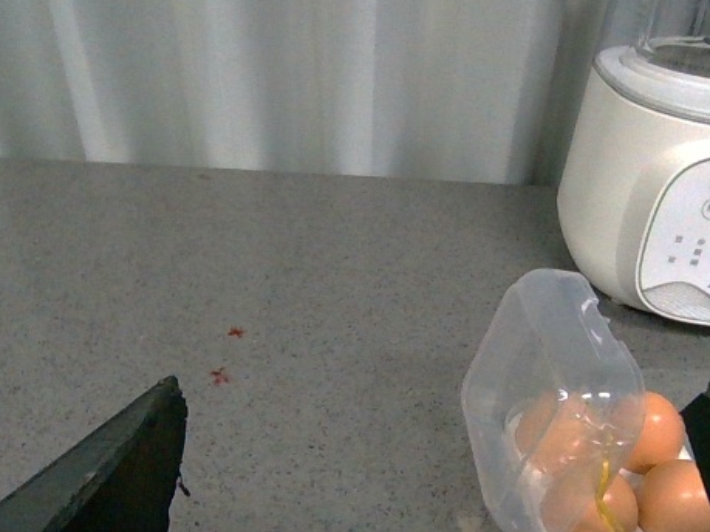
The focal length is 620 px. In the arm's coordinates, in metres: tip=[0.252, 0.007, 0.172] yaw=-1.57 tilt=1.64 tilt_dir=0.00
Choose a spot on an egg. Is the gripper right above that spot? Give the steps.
Egg: at (669, 424)
Spot straight below the gripper: below the image
Gap right in the image ~ 0.144 m
Gap up in the image ~ 0.167 m
Image right, in the arm's axes = (cos(yaw), sin(yaw)) = (cos(-1.57), sin(-1.57)) = (0.001, -1.000)
Image up, in the arm's axes = (-sin(yaw), cos(yaw)) = (1.000, 0.001)
Move = gap right * image right + gap up * image up = 0.144 * (0.001, -1.000) + 0.167 * (1.000, 0.001) = (0.167, -0.144) m
New position = tip + move = (0.252, 0.007) + (0.167, -0.144) = (0.419, -0.137) m
Length of the move = sqrt(0.167**2 + (-0.144)**2) = 0.221 m
Lined up (within 0.02 m)? 0.221 >= 0.02, so no
